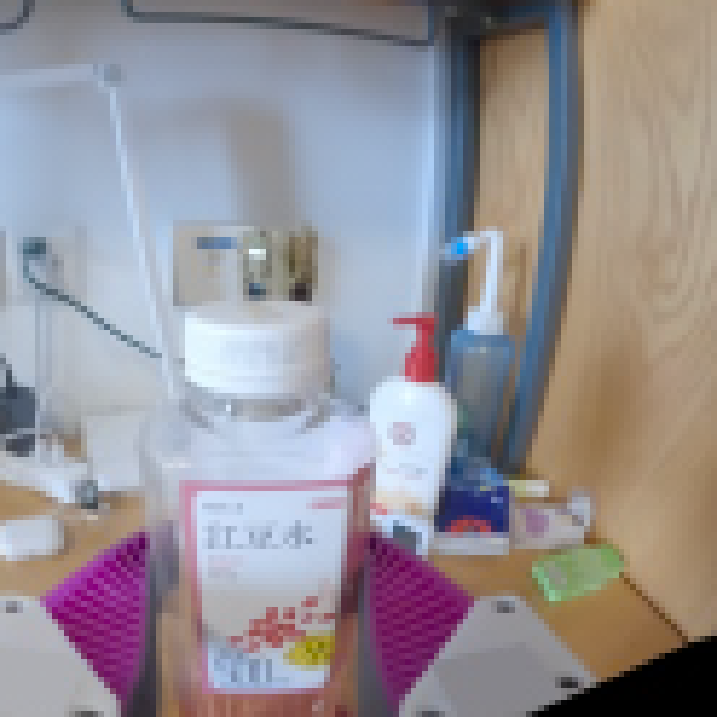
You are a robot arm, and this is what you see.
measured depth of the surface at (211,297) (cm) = 48
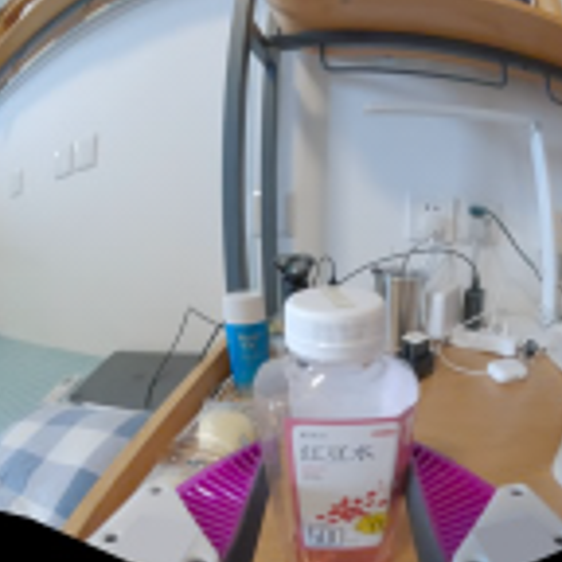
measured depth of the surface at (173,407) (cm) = 31
